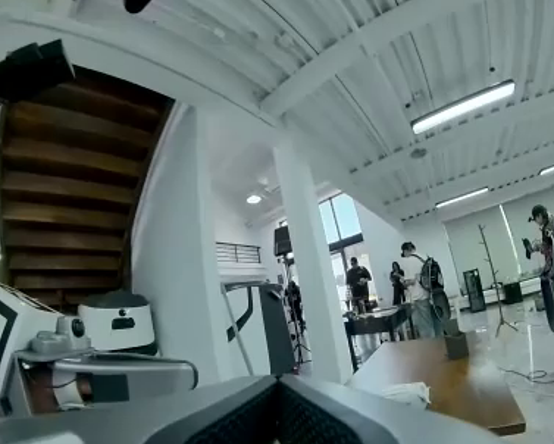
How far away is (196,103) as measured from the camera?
1.634m

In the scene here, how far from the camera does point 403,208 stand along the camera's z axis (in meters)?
4.708

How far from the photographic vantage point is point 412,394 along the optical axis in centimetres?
45.4

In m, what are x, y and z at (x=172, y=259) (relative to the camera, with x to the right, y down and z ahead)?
(-0.758, 0.252, 1.504)

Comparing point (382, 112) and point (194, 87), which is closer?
point (194, 87)

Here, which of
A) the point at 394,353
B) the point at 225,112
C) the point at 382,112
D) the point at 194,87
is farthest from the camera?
the point at 382,112

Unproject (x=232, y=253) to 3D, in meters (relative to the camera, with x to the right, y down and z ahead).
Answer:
(-1.551, 1.081, 7.632)

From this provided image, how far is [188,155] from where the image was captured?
1560 mm

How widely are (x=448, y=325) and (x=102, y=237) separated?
2.853m

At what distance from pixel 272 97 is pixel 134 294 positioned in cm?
199.9

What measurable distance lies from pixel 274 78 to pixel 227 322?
6.691 ft

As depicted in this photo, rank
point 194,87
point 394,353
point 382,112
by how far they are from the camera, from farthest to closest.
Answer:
1. point 382,112
2. point 194,87
3. point 394,353

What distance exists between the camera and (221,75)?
167.3 centimetres

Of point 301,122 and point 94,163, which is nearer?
point 94,163

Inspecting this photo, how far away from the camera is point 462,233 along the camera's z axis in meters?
4.538

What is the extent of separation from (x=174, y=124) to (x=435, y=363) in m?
2.563

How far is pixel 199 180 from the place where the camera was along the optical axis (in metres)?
1.402

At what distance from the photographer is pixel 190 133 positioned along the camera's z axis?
1620 mm

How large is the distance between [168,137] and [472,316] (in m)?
6.018

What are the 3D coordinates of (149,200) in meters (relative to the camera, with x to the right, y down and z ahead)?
(-1.308, -0.256, 2.136)

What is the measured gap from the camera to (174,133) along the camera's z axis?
1.902 metres

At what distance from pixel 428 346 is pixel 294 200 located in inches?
57.96

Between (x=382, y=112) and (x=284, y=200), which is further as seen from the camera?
(x=382, y=112)
